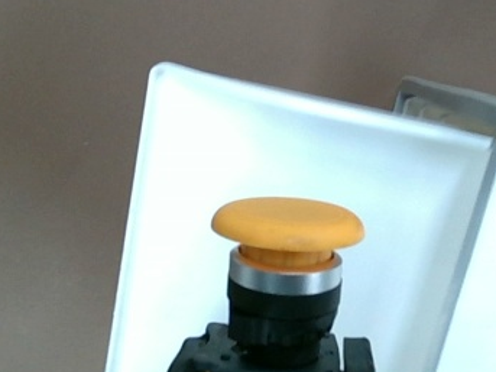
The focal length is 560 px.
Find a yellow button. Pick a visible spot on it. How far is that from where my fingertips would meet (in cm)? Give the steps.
Where the fingertips would meet: at (276, 366), depth ≈ 16.4 cm
Yellow button: at (282, 232), depth ≈ 14.1 cm
Ahead = object depth - fingertip depth = 14.1 - 16.4 = -2.3 cm
Right of the fingertips ≈ 0.3 cm
Down from the fingertips ≈ -4.2 cm
Total distance = √(ahead² + right² + down²) = √((-2.3)² + 0.3² + (-4.2)²) = 4.8 cm
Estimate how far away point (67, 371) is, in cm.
57.7
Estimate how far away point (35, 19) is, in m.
0.497
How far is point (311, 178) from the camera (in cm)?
30.3
